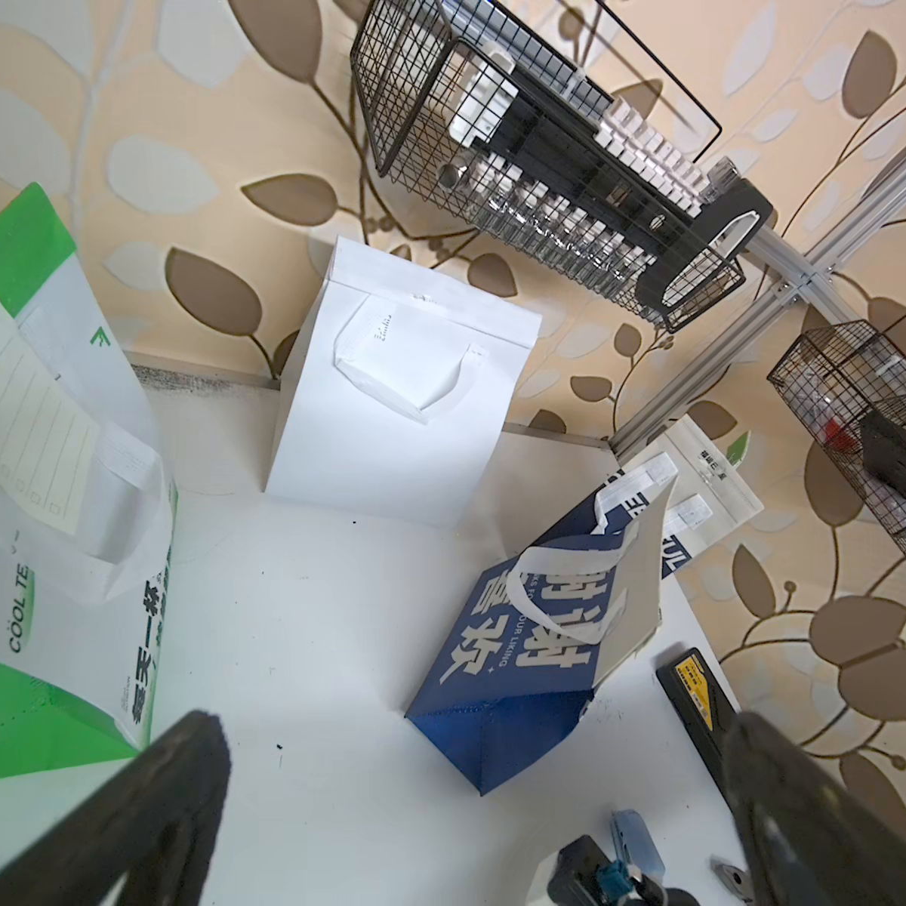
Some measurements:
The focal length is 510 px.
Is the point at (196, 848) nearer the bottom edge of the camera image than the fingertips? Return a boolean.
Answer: true
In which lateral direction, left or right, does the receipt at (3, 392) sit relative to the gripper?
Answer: left
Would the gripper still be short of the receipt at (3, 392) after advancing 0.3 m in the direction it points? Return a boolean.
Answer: false
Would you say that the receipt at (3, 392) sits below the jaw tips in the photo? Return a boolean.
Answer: false
